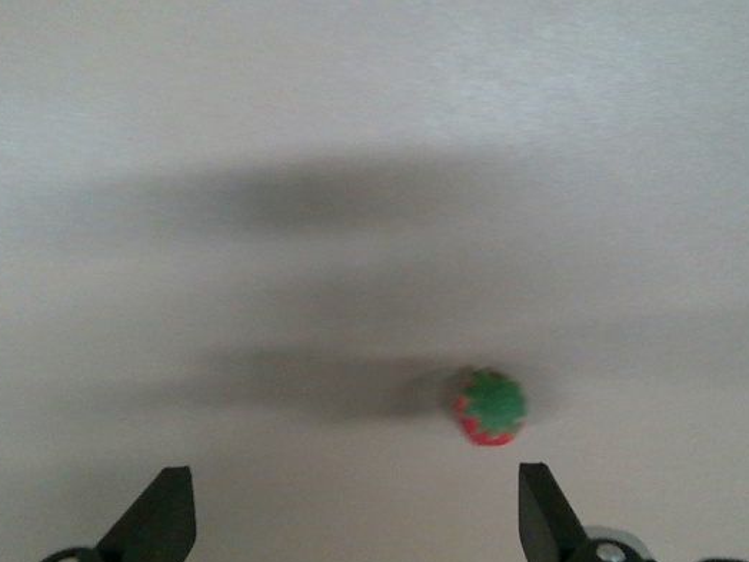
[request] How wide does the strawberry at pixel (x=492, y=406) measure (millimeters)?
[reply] 32 millimeters.
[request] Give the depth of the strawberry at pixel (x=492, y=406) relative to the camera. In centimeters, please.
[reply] 25.3 centimeters.
